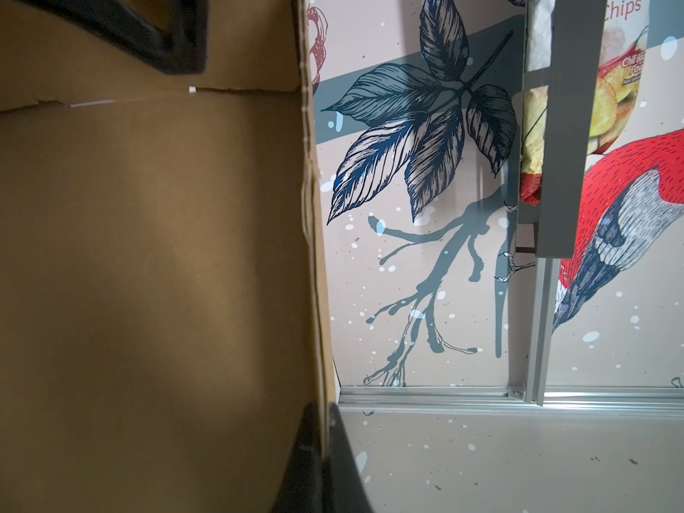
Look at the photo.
Of the spot at pixel column 334, row 267 and the spot at pixel column 418, row 25, the one in front from the camera's view is the spot at pixel column 418, row 25.
Relative to the camera, the spot at pixel column 616, row 416 sits at a depth of 61.1 cm.
Comparing the spot at pixel column 450, row 478 with the spot at pixel column 553, row 45, the object at greater depth is the spot at pixel column 450, row 478.
The camera sees the spot at pixel column 490, row 175 at a depth of 49.7 cm.
The distance between the lens and the spot at pixel column 571, row 283 is 55.3 cm.
